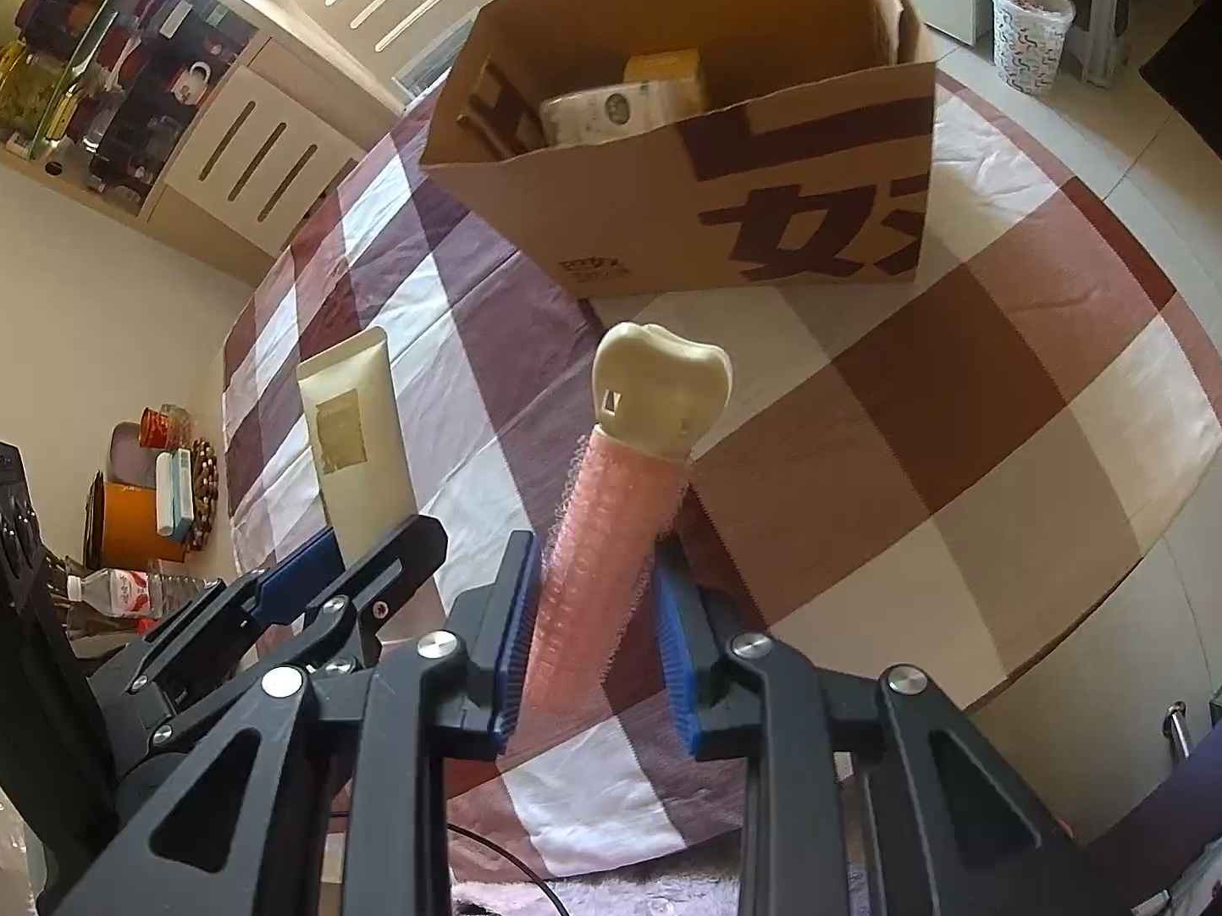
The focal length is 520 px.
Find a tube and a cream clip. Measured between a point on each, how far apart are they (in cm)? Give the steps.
Tube: pixel (351, 441), depth ≈ 15.5 cm
Cream clip: pixel (660, 383), depth ≈ 10.0 cm
Gap across the image ≈ 9.2 cm
Depth gap = 15.5 − 10.0 = 5.5 cm
Distance = √(gap across the image² + depth gap²) = √(9.2² + 5.5²) = 10.7 cm
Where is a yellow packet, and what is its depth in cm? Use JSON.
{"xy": [664, 69], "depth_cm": 26.3}
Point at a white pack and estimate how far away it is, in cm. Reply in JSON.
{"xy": [602, 110], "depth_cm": 25.3}
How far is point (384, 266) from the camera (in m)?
0.484
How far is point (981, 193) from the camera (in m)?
0.236
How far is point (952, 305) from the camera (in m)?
0.237
